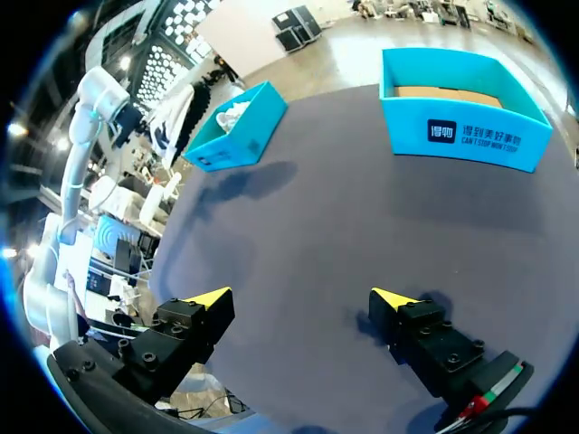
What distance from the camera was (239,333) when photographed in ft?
1.20

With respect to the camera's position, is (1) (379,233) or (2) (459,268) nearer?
(2) (459,268)

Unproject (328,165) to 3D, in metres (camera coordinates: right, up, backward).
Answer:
(0.062, 0.135, -0.430)

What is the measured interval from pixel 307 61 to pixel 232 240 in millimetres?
4361

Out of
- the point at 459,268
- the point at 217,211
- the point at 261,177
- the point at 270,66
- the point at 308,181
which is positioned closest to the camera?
the point at 459,268

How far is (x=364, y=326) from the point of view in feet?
0.86

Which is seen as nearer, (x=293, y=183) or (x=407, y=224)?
(x=407, y=224)

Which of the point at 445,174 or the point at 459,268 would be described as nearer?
the point at 459,268

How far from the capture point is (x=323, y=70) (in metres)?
2.44

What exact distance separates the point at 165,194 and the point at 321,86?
8.678 feet

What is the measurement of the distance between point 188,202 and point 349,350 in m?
0.83

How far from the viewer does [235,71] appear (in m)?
4.26

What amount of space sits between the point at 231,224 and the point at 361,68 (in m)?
2.94

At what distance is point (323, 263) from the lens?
0.34 meters

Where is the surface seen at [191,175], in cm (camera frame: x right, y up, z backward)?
(-59.3, 24.8, -87.2)

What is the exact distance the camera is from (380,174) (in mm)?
354

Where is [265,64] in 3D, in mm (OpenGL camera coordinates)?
(-1086, 4650, -4101)

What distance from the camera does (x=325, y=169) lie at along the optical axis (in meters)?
0.43

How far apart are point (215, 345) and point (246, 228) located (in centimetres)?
33.1

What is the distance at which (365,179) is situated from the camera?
367 mm

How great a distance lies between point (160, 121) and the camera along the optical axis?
29.5 centimetres

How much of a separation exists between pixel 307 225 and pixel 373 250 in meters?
0.15

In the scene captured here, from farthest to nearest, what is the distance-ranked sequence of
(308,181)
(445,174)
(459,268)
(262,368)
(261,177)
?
(261,177) > (308,181) > (262,368) > (445,174) > (459,268)
